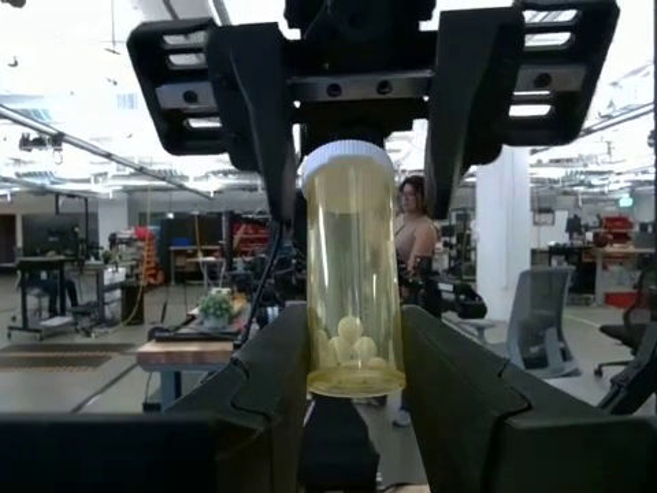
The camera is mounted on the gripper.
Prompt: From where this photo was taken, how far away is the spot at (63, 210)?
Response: 5.4 m

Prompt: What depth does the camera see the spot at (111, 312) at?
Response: 5.5 m

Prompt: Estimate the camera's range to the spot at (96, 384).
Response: 3.4 m

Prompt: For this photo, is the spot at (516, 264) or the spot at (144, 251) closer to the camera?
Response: the spot at (516, 264)

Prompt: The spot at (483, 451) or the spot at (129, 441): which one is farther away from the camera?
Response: the spot at (483, 451)

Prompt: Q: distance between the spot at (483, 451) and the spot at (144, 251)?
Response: 5.6 m

